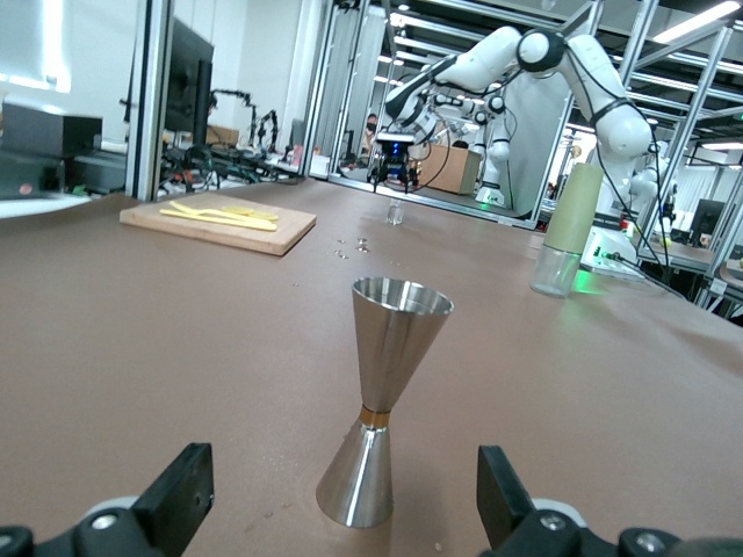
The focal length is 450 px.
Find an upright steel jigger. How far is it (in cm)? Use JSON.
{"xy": [387, 393], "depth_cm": 21.3}
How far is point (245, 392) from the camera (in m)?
0.305
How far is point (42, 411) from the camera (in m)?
0.245
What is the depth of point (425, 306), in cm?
21.5
